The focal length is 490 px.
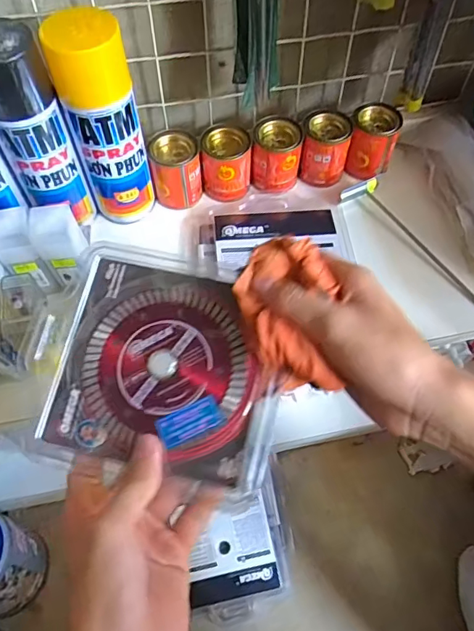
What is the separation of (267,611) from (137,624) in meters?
0.477

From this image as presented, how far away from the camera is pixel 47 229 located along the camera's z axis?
1.407 ft

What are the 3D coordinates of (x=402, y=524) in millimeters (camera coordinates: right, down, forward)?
(252, 317, 739)

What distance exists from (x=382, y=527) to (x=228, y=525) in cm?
23.5

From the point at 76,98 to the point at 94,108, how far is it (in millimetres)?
17

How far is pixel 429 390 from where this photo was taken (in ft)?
0.879

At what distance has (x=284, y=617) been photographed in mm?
649

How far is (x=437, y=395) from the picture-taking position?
268 millimetres

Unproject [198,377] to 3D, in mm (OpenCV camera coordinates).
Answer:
(-26, 41, 322)

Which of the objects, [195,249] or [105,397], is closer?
[105,397]

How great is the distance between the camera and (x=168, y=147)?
1.749 ft

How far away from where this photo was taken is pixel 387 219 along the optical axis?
1.800ft

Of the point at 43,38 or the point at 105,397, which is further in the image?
the point at 43,38

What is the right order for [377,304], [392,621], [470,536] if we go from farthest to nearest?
[470,536], [392,621], [377,304]

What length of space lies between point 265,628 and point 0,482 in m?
0.420

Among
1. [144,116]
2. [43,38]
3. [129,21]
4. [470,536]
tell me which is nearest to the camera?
[43,38]

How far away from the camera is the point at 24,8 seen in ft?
1.504

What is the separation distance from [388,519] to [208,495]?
1.744ft

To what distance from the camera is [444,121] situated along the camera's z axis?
1.913ft

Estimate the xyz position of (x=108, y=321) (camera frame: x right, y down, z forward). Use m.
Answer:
(-0.089, 0.004, 0.337)

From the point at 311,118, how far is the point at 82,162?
0.841 feet

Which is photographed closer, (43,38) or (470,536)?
(43,38)

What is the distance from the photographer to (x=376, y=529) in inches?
28.59
